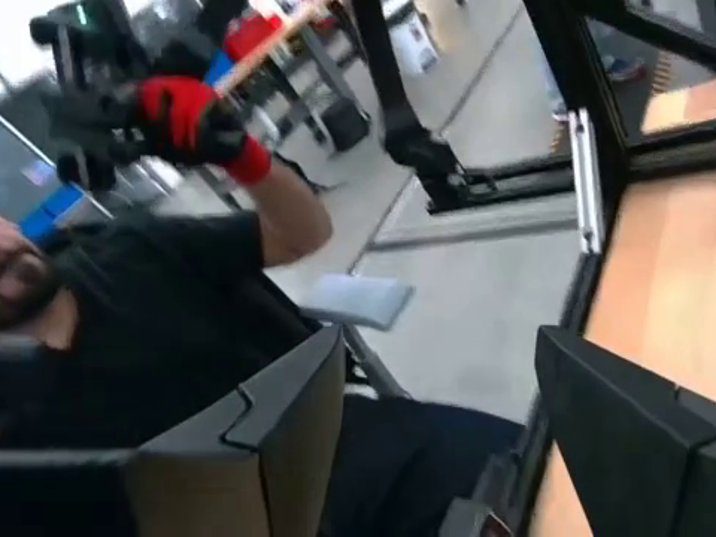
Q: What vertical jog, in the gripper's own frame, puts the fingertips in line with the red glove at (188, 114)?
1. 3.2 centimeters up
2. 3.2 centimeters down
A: 1
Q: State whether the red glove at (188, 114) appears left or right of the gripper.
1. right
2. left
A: 2
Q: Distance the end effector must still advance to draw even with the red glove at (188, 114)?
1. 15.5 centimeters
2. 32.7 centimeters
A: 2
